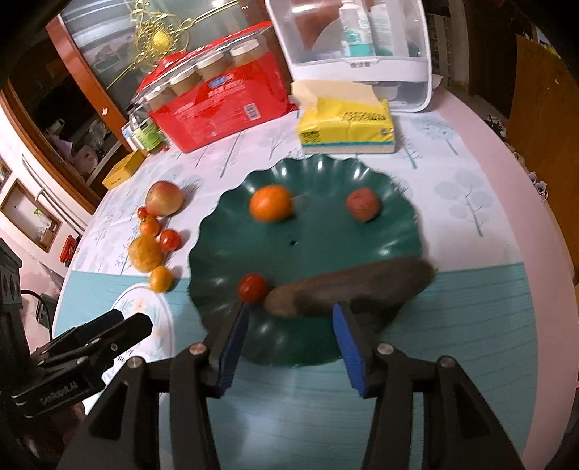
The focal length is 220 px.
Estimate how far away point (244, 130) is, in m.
0.430
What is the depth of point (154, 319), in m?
0.242
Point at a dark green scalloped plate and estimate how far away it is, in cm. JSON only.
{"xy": [326, 347], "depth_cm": 15.4}
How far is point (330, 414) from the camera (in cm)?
14.2
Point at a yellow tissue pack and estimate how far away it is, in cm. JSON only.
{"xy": [346, 125], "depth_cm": 25.0}
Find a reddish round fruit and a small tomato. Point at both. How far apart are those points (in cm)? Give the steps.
Reddish round fruit: at (363, 204), depth ≈ 20.1 cm
Small tomato: at (253, 287), depth ≈ 19.4 cm
Offset in the image plane ≈ 12.8 cm
Depth offset = 20.1 - 19.4 = 0.7 cm
Distance = √(offset in the image plane² + depth offset²) = √(12.8² + 0.7²) = 12.8 cm
